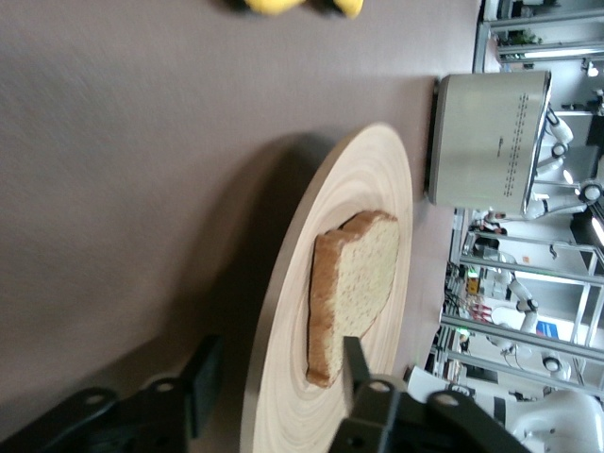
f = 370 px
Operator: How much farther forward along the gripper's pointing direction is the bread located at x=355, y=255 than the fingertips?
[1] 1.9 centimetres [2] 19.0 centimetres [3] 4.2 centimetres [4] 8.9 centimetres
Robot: 4
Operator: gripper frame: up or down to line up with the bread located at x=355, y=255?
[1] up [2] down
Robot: 1
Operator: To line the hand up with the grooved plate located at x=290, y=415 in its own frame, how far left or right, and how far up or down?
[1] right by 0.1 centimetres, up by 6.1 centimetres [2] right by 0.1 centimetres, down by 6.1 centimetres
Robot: 2
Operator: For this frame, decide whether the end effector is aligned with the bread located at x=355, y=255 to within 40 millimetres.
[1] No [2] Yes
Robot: 1
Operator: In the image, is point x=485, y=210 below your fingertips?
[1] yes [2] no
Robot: 2
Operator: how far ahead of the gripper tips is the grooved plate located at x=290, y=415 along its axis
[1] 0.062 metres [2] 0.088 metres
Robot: 1
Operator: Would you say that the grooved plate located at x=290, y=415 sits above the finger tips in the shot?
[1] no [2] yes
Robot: 1
